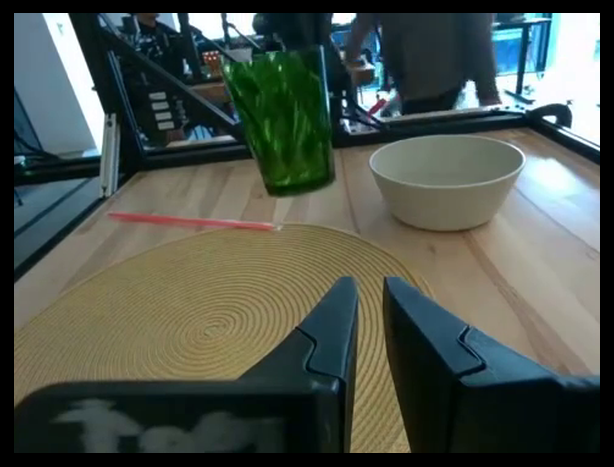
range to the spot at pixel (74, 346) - 340 millimetres
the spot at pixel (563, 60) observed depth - 3686 millimetres
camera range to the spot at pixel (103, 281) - 423 millimetres
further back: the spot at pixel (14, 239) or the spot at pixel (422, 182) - The spot at pixel (14, 239)
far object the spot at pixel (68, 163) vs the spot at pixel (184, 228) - The spot at pixel (68, 163)
